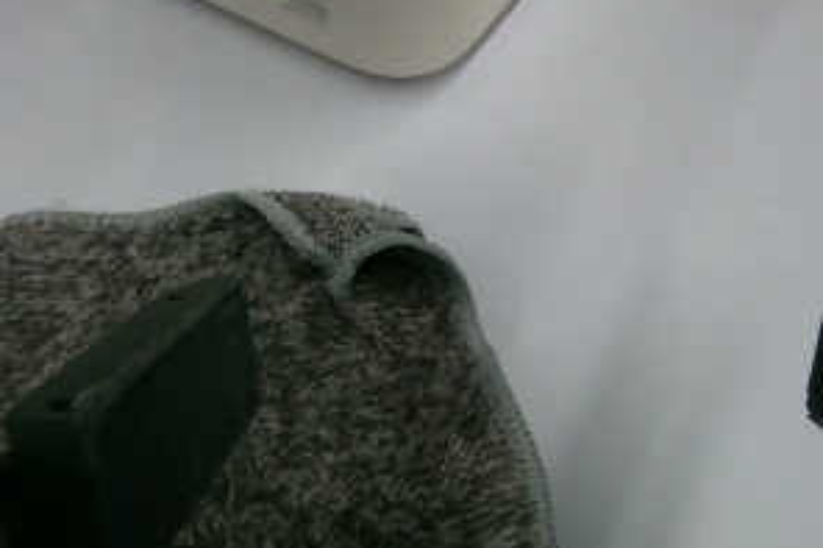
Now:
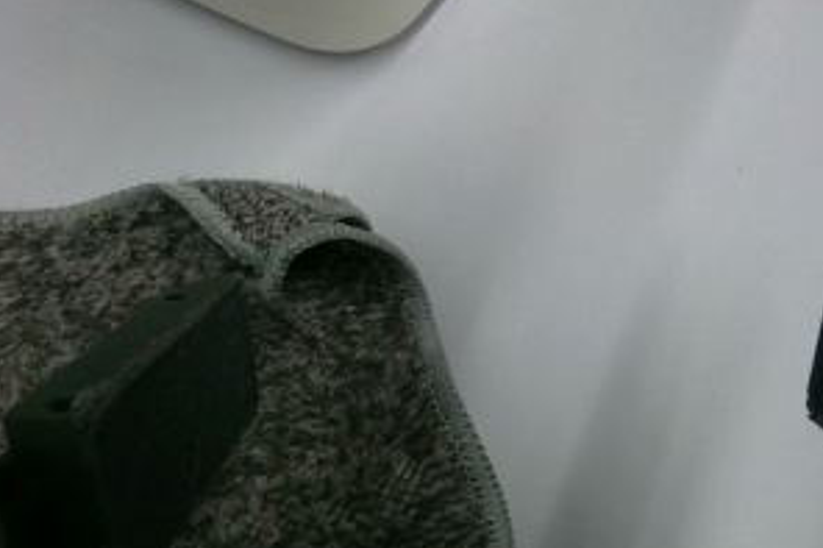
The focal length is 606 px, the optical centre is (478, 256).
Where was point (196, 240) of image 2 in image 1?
[263, 245]
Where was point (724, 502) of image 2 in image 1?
[742, 506]
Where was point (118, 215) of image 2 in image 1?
[192, 220]
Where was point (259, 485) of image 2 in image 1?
[328, 459]
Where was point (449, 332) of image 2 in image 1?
[487, 339]
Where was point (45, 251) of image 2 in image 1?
[125, 251]
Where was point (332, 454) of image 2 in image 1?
[392, 436]
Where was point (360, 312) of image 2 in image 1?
[412, 315]
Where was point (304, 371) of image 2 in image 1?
[363, 364]
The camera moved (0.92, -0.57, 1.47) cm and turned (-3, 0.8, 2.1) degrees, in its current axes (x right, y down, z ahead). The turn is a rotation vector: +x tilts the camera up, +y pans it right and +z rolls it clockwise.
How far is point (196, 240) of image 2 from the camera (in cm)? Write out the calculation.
Same point in image 1: (263, 245)
Lens distortion: small
Corrected for the turn = (263, 245) rotated by (3, -0.8, -2.1) degrees = (252, 221)
Parallax in x = 252 - 196 = 56 px
Pixels from centre = 252 - 478 = -226 px
Depth = (focal length · move right - pixels from centre · move ahead) / parallax = (606 · 0.92 - (-226) · 1.47) / 56 = (557.52 - (-332.22)) / 56 = 889.74 / 56 = 15.9 cm
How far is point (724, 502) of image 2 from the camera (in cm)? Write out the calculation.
Same point in image 1: (742, 506)
Lens distortion: small
Corrected for the turn = (742, 506) rotated by (3, -0.8, -2.1) degrees = (735, 459)
Parallax in y = 459 - 502 = -43 px
Pixels from centre = 459 - 256 = 203 px
Depth = (focal length · move down - pixels from centre · move ahead) / parallax = (606 · (-0.57) - 203 · 1.47) / (-43) = (-345.42 - 298.41) / (-43) = -643.83 / (-43) = 15.0 cm
